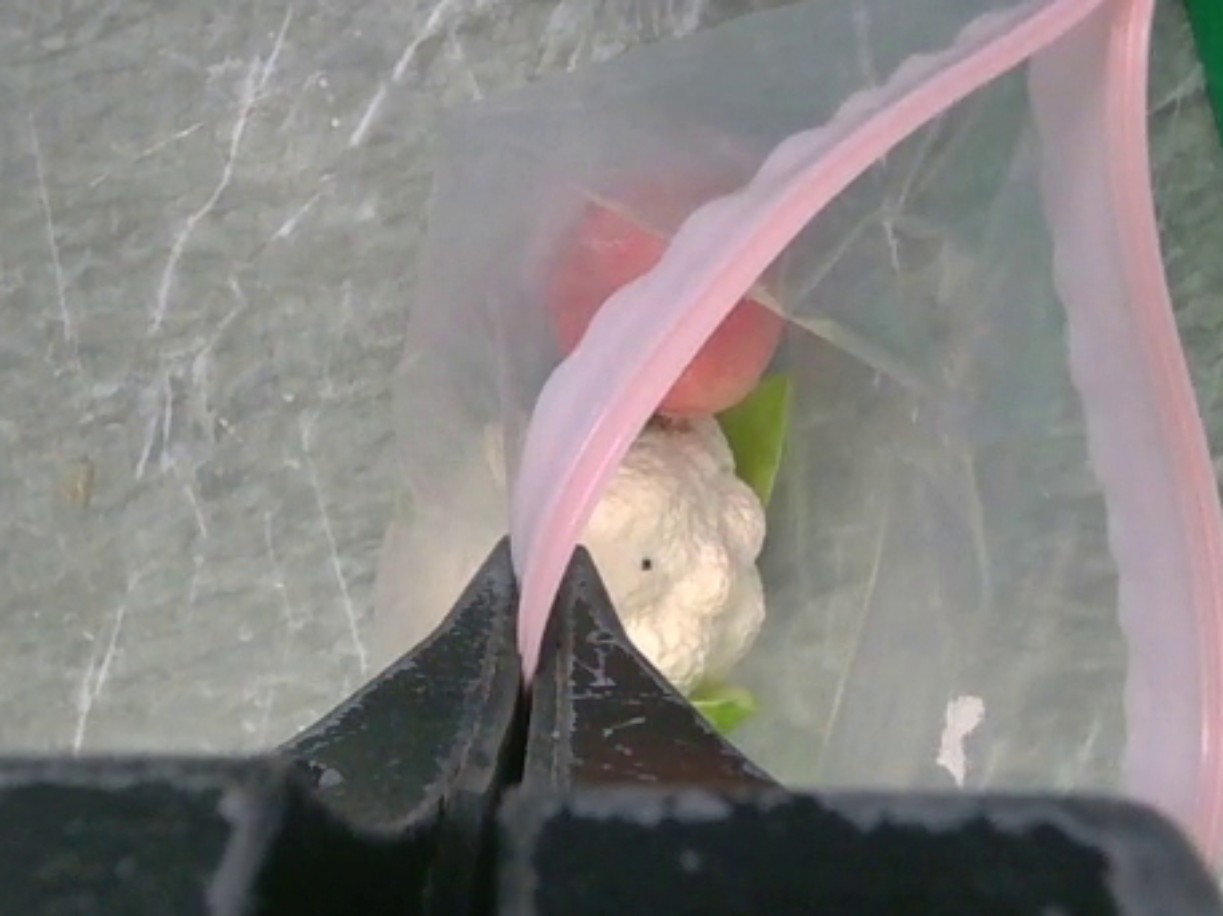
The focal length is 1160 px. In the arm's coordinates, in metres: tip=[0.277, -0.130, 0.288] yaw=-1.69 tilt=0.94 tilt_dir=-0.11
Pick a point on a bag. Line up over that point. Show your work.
Bag: pixel (793, 357)
Spot straight below the gripper: (598, 513)
Offset right in the picture ≈ 0.072 m
Offset up in the picture ≈ 0.058 m
Picture right, in the arm's axes = (cos(yaw), sin(yaw)) = (cos(-1.69), sin(-1.69)) = (-0.119, -0.993)
Picture up, in the arm's axes = (-sin(yaw), cos(yaw)) = (0.993, -0.119)
Move = offset right × picture right + offset up × picture up = 0.072 × (-0.119, -0.993) + 0.058 × (0.993, -0.119) = (0.049, -0.078) m
New position = tip + move = (0.277, -0.130) + (0.049, -0.078) = (0.326, -0.208) m
Length of the move = √(0.049² + (-0.078)²) = 0.092 m
Already lined up (within 0.02 m)? 0.092 ≥ 0.02, so no
